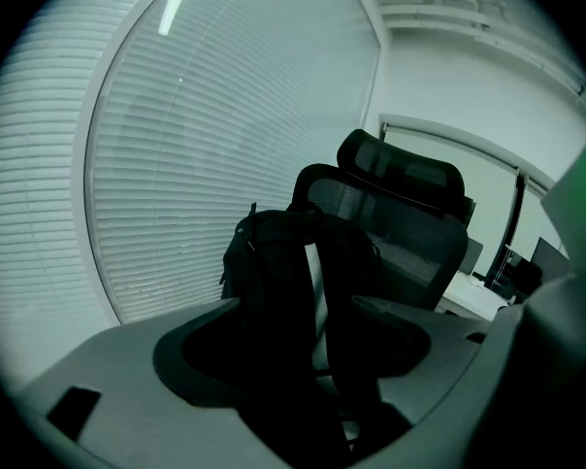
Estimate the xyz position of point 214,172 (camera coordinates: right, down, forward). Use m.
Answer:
(-0.220, -0.172, 0.365)

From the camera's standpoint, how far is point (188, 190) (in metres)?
0.33

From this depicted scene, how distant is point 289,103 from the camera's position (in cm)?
41.9

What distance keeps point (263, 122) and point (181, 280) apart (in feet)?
1.87

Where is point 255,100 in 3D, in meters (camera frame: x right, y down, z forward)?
(-0.116, -0.401, 0.339)

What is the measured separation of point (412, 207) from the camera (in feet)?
1.06

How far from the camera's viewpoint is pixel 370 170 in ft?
1.14

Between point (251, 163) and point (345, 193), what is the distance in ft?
1.00

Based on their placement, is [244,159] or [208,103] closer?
[208,103]

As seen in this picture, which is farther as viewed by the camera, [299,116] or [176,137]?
[299,116]

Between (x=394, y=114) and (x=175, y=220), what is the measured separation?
164.2 centimetres

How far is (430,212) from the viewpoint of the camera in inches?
12.00

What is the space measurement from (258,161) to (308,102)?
0.34 m

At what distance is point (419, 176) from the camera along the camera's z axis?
0.31 metres

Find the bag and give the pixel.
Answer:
(299, 272)

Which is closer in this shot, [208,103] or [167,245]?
[208,103]

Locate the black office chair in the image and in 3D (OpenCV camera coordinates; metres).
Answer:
[404,206], at (0.299, -0.074, 0.333)

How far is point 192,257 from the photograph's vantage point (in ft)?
1.35

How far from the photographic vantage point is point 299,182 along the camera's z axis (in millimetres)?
400
